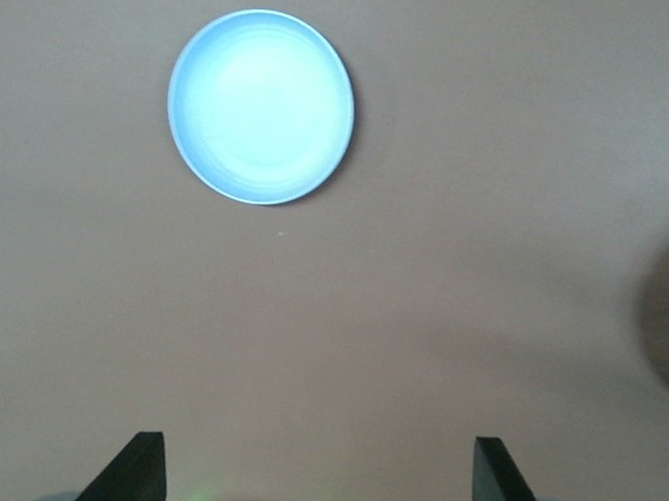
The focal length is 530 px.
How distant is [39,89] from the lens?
61.8 cm

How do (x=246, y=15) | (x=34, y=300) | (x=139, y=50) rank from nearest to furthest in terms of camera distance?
1. (x=246, y=15)
2. (x=139, y=50)
3. (x=34, y=300)

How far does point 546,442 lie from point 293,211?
41.1 cm

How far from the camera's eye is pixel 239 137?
587 millimetres

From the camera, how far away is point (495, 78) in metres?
0.55

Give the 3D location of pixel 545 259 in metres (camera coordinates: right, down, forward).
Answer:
(0.235, 0.011, 0.575)

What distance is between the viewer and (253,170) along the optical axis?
1.933 ft

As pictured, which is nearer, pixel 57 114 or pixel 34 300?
pixel 57 114

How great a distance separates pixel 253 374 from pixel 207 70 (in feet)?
1.18

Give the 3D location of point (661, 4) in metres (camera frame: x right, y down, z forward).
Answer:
(0.323, -0.243, 0.511)

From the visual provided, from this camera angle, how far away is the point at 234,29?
1.837 ft

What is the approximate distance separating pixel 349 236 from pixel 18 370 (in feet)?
1.57

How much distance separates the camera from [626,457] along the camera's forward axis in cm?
60.6

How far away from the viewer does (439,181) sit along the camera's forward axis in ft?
1.88

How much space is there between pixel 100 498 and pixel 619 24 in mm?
598

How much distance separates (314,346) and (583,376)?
0.32 m

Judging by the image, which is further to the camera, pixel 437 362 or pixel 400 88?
pixel 437 362

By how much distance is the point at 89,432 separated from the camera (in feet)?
2.30

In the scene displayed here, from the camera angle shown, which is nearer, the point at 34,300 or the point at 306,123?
the point at 306,123

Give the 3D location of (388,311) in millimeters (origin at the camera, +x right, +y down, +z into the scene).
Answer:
(64, 72, 611)

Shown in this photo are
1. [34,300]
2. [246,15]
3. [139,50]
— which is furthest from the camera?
[34,300]

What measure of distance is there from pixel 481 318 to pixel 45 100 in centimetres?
56.4

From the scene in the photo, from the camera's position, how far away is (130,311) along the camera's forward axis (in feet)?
2.16
